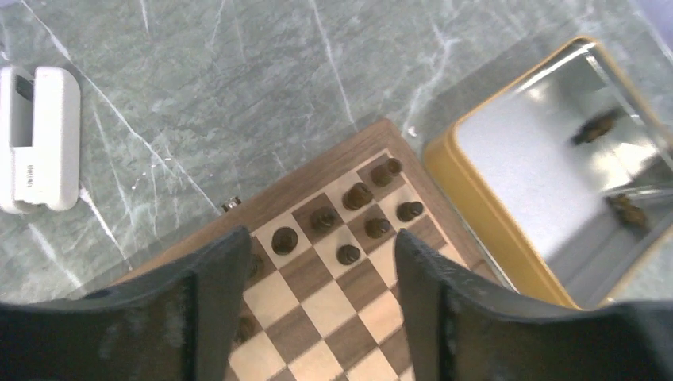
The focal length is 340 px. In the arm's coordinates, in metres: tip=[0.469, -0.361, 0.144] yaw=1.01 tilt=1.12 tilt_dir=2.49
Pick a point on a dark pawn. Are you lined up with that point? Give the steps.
Dark pawn: at (283, 241)
Spot straight below the gripper: (300, 248)
Gap right in the image ≈ -0.013 m
Gap up in the image ≈ 0.005 m
Image right, in the arm's axes = (cos(yaw), sin(yaw)) = (cos(1.01), sin(1.01)) = (0.532, 0.847)
Image up, in the arm's axes = (-sin(yaw), cos(yaw)) = (-0.847, 0.532)
Move = gap right × image right + gap up × image up = -0.013 × (0.532, 0.847) + 0.005 × (-0.847, 0.532) = (-0.011, -0.008) m
Goal = tip + move = (0.469, -0.361) + (-0.011, -0.008) = (0.458, -0.369) m
Distance to move = √((-0.011)² + (-0.008)²) = 0.014 m
Lined up (within 0.02 m)? 0.014 < 0.02, so yes
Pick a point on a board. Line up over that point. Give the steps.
Board: at (321, 313)
Spot straight below the gripper: (300, 248)
Gap right in the image ≈ 0.017 m
Gap up in the image ≈ -0.046 m
Image right, in the arm's axes = (cos(yaw), sin(yaw)) = (cos(1.01), sin(1.01)) = (0.532, 0.847)
Image up, in the arm's axes = (-sin(yaw), cos(yaw)) = (-0.847, 0.532)
Move = gap right × image right + gap up × image up = 0.017 × (0.532, 0.847) + (-0.046) × (-0.847, 0.532) = (0.048, -0.010) m
Goal = tip + move = (0.469, -0.361) + (0.048, -0.010) = (0.517, -0.371) m
Distance to move = √(0.048² + (-0.010)²) = 0.049 m
Already lined up (within 0.02 m)? 0.049 ≥ 0.02, so no
